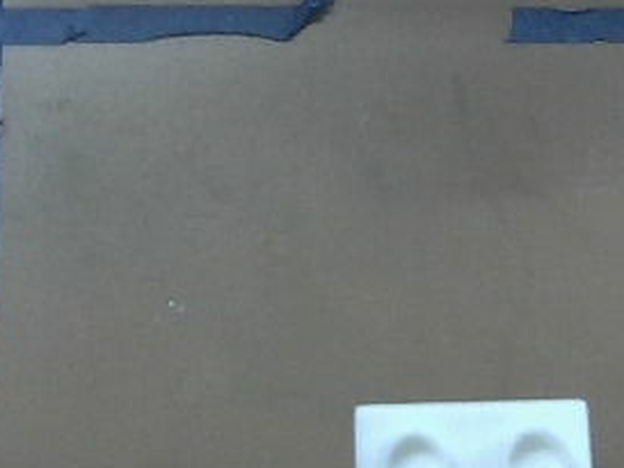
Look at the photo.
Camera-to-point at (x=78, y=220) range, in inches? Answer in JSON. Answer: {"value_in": 10.4}
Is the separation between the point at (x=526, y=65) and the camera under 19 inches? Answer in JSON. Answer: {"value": true}
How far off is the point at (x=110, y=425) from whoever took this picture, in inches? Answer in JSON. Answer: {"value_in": 10.1}
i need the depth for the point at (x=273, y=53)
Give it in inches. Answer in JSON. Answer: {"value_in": 10.8}
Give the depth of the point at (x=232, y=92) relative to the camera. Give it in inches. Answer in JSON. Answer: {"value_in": 10.7}
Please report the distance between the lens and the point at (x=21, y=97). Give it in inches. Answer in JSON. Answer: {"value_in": 10.6}
